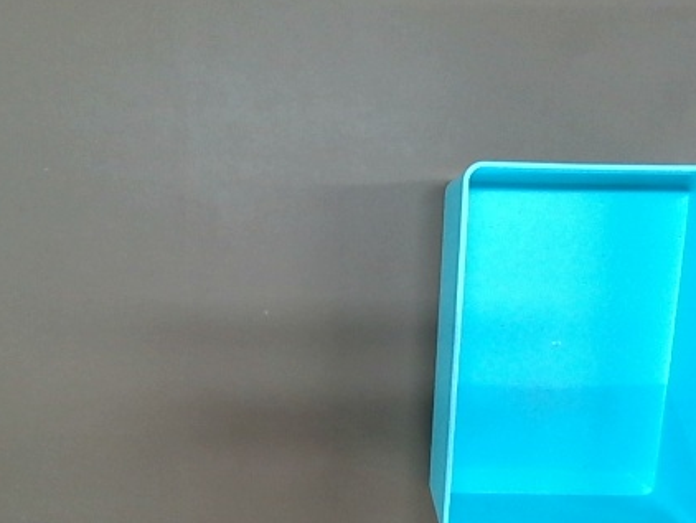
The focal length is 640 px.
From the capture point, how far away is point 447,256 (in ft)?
1.850

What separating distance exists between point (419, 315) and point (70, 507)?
389 mm

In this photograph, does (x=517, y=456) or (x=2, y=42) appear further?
(x=517, y=456)

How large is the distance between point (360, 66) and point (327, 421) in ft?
1.066

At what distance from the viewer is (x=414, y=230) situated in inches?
23.34

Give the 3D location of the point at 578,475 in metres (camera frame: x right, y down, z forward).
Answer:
(0.223, 0.209, 0.625)

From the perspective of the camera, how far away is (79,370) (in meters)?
0.579

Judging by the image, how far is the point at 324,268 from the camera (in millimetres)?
589

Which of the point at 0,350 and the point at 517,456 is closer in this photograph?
the point at 0,350

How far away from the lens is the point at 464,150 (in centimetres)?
59.0

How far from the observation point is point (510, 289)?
604 millimetres

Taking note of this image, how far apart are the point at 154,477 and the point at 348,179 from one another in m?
0.340

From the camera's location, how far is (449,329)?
1.766 ft

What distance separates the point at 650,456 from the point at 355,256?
1.138ft

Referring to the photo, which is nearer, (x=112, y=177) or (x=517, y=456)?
(x=112, y=177)

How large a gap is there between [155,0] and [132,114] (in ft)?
0.323

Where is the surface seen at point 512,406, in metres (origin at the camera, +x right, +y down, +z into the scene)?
(0.155, 0.139, 0.614)

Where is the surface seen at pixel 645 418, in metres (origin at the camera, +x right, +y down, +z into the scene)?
(0.284, 0.151, 0.625)

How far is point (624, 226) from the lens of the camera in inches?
23.89

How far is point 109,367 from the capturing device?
1.905ft

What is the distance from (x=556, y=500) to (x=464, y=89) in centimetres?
39.4
